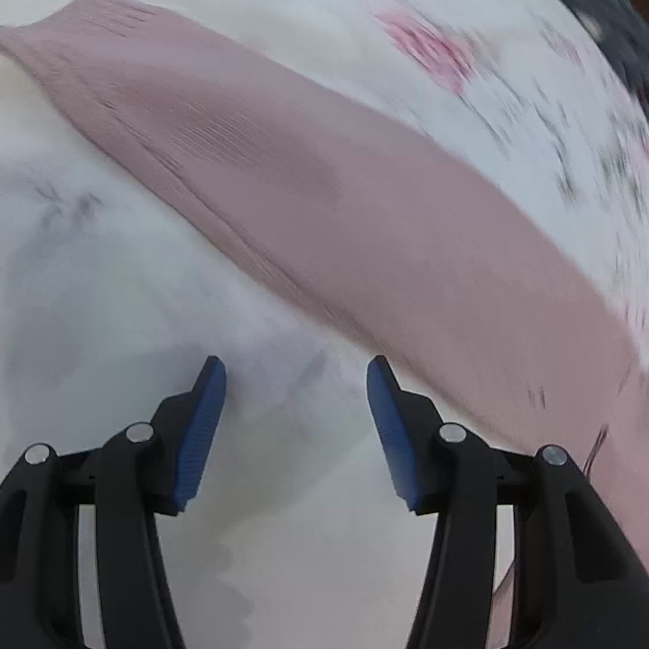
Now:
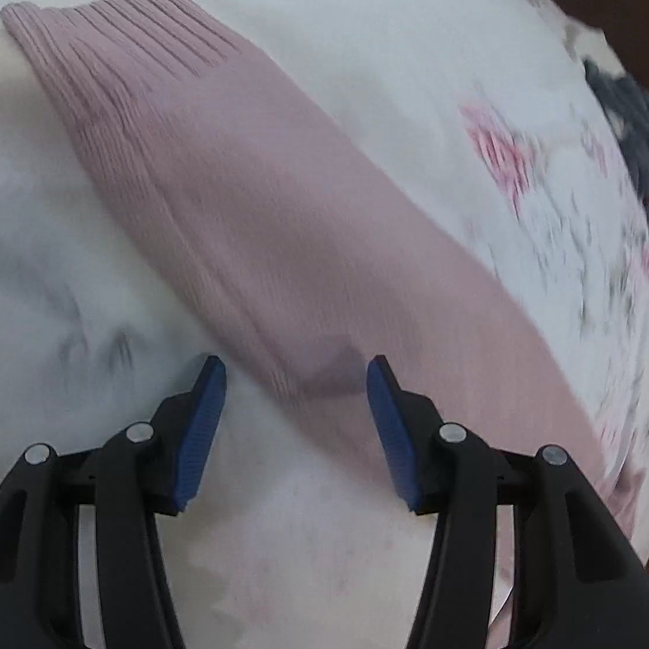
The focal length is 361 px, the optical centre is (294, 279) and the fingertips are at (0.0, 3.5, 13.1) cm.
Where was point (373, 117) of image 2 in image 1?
[276, 34]
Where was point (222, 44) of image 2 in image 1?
[144, 15]
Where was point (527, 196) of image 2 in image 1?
[473, 81]
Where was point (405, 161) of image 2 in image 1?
[311, 60]
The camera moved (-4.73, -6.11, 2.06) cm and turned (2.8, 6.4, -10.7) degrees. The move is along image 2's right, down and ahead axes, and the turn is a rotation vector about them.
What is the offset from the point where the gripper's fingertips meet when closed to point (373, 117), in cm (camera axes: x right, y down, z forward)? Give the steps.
Same point in image 1: (276, 34)
Lens distortion: noticeable, but triangulation still works here
With the camera's turn undone = (276, 34) rotated by (-2.8, -6.4, 10.7) degrees = (280, 55)
Parallax in x = 280 - 373 = -93 px
Pixels from centre = 280 - 294 = -14 px
Depth = (focal length * move right - pixels from centre * move ahead) / parallax = (361 * (-4.73) - (-14) * 2.06) / (-93) = (-1707.53 - (-28.84)) / (-93) = -1678.69 / (-93) = 18.1 cm
Right of the camera: about 4.4 cm
Down from the camera: about -8.9 cm
Offset = (right, down, depth) - fingertips = (4.4, -8.9, 18.1) - (0.0, 3.5, 13.1) = (4.4, -12.4, 5.0) cm
Would the fingertips close on that exact spot? no
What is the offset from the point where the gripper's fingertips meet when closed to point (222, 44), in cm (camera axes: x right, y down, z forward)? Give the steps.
Same point in image 1: (144, 15)
Lens distortion: too large to triangulate
Depth: about 14.4 cm
Right of the camera: about -3.4 cm
Down from the camera: about -11.2 cm
Offset = (right, down, depth) - fingertips = (-3.4, -11.2, 14.4) - (0.0, 3.5, 13.1) = (-3.4, -14.7, 1.3) cm
Would the fingertips close on that exact spot? no
